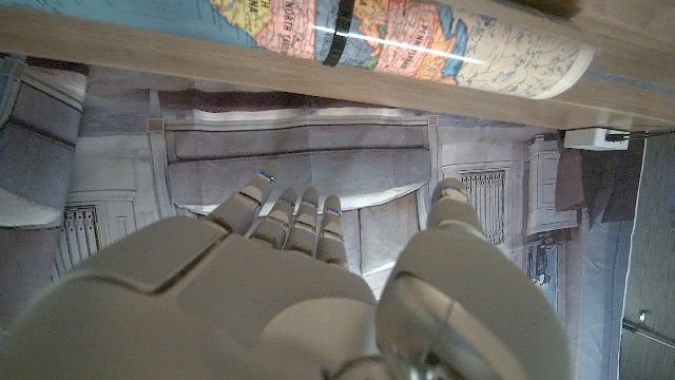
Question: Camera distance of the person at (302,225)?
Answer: I can't answer that: there isn't a person in the photo.

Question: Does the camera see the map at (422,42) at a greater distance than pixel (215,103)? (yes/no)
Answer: no

